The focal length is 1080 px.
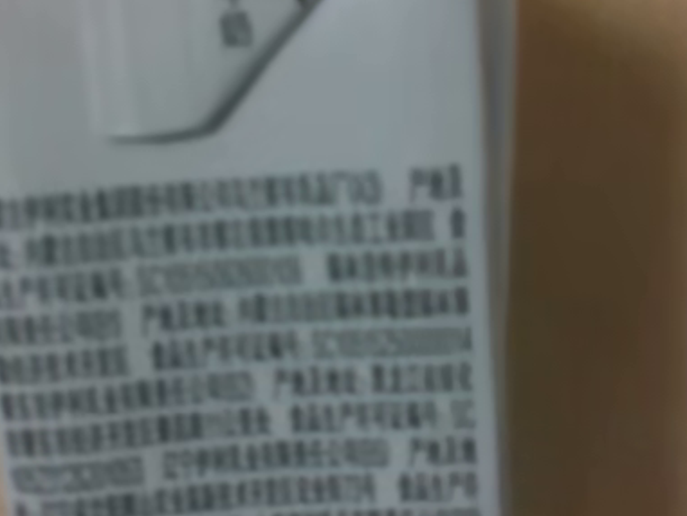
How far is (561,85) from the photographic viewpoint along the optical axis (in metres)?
0.154

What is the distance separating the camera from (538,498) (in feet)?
0.538

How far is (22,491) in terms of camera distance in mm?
89

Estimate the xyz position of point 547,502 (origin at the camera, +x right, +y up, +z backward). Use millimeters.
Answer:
(30, -37, -164)

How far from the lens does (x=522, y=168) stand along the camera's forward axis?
15.6 centimetres

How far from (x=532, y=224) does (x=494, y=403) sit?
2.89 inches

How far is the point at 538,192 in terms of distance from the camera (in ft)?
0.513

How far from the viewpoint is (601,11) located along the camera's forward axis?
0.153 metres

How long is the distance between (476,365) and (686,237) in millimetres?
82

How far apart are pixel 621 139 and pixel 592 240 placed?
1.5 centimetres

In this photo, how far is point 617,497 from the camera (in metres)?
0.164

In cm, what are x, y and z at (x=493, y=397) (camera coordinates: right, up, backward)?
(1.2, -1.1, -8.7)

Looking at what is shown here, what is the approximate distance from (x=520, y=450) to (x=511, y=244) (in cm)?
3.1

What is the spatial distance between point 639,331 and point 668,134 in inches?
1.12

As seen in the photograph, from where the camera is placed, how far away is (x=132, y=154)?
0.083m

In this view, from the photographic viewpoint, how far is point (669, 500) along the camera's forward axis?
0.539ft

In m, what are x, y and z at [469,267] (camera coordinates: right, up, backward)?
(0.010, -0.001, -0.085)
